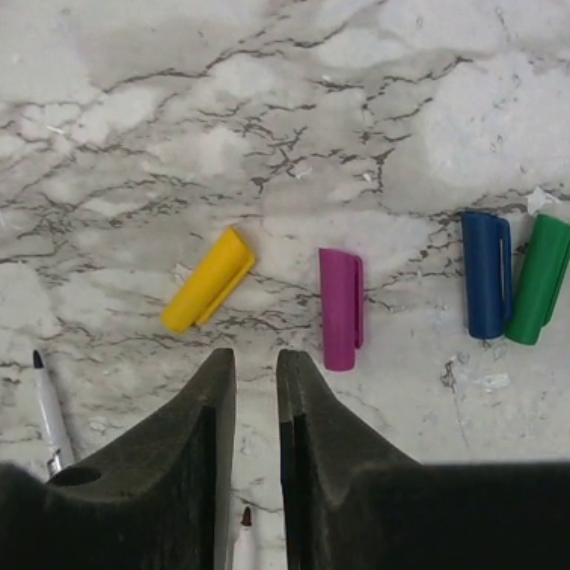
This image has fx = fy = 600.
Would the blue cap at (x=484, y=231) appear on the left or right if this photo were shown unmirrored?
right

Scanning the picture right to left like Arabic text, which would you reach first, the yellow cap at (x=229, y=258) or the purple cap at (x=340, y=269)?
the purple cap

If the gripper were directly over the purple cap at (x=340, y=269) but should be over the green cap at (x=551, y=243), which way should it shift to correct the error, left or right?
right

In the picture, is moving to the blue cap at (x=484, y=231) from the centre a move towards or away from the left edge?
away from

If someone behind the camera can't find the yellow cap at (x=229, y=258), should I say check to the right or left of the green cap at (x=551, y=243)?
left

